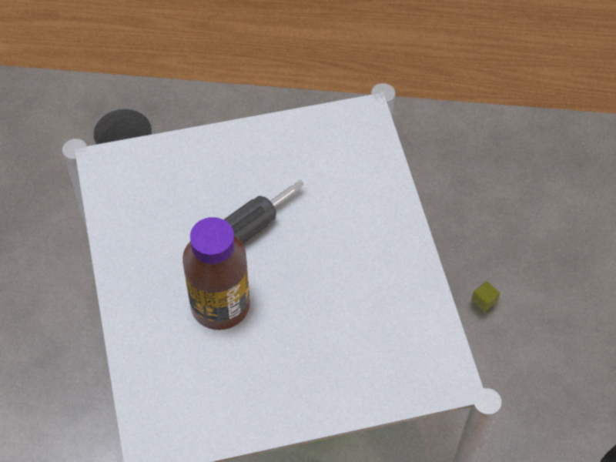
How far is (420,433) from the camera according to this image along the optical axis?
3.635 feet

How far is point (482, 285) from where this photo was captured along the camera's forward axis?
1177mm

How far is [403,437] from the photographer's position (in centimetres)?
110.5

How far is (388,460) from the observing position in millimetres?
1094

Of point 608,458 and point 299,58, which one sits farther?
point 299,58

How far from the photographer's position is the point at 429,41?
2482 millimetres

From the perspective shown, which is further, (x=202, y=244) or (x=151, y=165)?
(x=151, y=165)

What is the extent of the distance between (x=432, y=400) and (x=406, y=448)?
0.283 m

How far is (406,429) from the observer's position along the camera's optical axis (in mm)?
1110

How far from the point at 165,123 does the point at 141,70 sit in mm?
1167

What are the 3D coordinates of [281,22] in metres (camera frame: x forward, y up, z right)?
(2.507, 0.456, -0.058)

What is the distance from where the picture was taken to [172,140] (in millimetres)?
948

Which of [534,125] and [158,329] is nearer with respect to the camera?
[158,329]

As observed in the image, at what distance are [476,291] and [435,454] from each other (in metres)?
0.176

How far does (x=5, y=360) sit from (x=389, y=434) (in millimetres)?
390

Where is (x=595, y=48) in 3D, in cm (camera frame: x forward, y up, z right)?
(247.6, 39.3, 62.1)

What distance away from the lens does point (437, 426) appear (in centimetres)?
111.8
